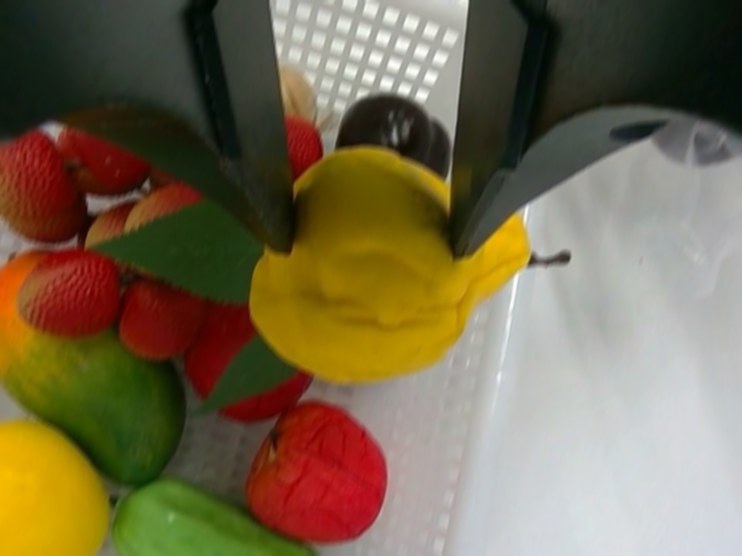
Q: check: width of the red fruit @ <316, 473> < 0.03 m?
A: no
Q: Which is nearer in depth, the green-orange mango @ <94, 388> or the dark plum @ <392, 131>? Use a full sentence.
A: Weighing the green-orange mango @ <94, 388> against the dark plum @ <392, 131> for camera distance, the nearer is the green-orange mango.
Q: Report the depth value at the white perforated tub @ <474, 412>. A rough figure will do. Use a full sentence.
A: The estimated depth of the white perforated tub @ <474, 412> from the camera is 0.26 m.
